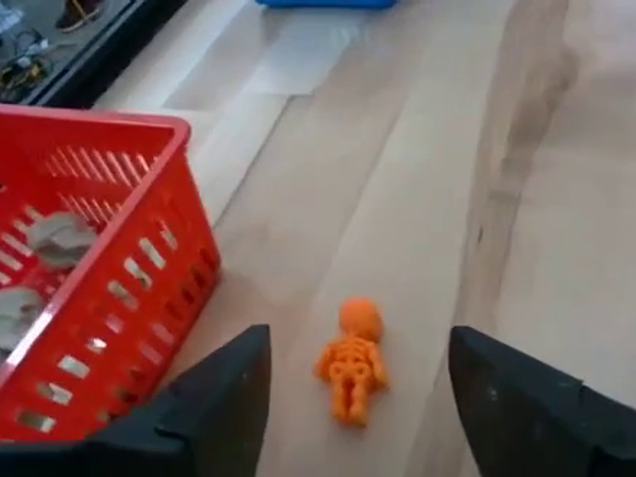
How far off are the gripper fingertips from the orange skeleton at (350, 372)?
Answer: 19 mm
